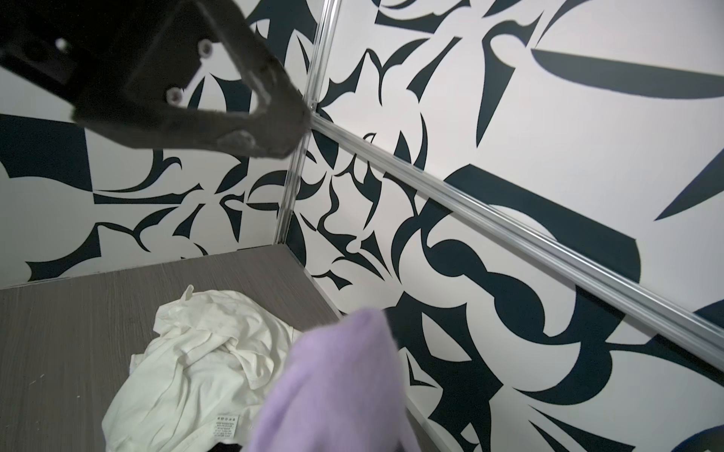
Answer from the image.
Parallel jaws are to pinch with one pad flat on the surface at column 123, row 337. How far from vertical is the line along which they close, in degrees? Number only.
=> 0
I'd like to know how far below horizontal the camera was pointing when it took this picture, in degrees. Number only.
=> 25
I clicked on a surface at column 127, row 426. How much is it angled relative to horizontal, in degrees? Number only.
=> 48
